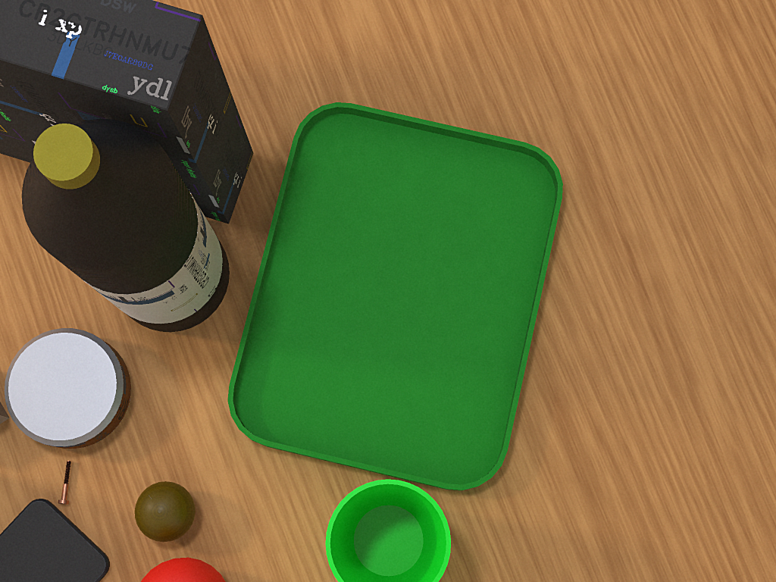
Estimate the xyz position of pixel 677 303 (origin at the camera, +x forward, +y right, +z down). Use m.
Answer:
(0.922, 0.216, 0.009)

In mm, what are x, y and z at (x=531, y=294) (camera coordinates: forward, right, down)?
(920, 107, 3)

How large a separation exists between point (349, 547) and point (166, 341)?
8.09 inches

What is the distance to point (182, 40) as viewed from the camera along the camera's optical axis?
683 millimetres

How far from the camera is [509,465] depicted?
90.0 centimetres

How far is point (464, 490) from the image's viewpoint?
89.7cm

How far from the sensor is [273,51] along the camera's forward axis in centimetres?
96.0

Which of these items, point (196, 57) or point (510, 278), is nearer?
point (196, 57)

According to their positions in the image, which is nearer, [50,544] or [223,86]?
[223,86]

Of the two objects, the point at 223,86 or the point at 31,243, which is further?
the point at 31,243

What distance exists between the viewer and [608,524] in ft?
2.927

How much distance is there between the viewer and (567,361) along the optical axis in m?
0.914

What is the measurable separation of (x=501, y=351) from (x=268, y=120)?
252 millimetres

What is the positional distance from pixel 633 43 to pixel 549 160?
0.405 ft

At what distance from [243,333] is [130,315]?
83 millimetres

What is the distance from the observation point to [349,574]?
814mm

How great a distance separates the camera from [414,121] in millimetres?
930
